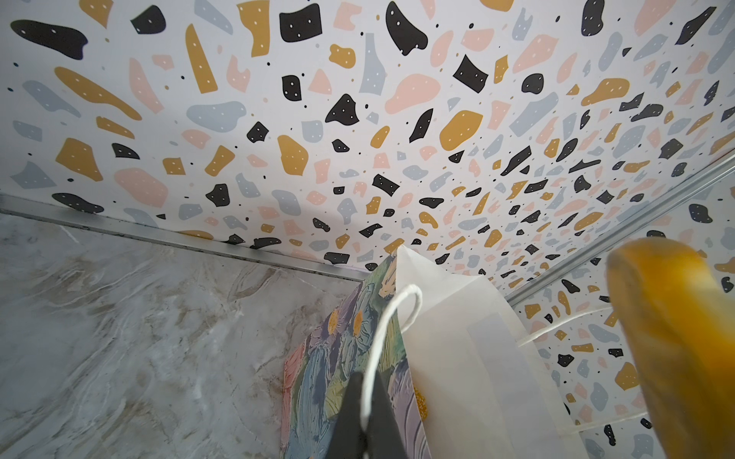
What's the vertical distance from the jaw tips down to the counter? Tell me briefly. The drop is 29.2 centimetres.
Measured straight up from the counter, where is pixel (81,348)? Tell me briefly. It's 0.0 centimetres up.
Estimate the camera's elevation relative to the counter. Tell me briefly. The camera is at 38.0 centimetres.
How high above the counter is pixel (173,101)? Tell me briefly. Its height is 19.0 centimetres.
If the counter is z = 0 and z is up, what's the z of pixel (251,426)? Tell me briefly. Its height is 0.0 centimetres.
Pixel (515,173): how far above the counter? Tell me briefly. It's 31.8 centimetres up.
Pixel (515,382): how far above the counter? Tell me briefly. It's 24.1 centimetres up.
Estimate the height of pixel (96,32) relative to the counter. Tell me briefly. Its height is 22.4 centimetres.
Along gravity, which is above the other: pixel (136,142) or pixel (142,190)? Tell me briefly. It's pixel (136,142).
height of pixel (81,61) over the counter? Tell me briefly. It's 19.2 centimetres up.
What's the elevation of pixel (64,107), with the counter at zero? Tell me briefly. Its height is 13.7 centimetres.
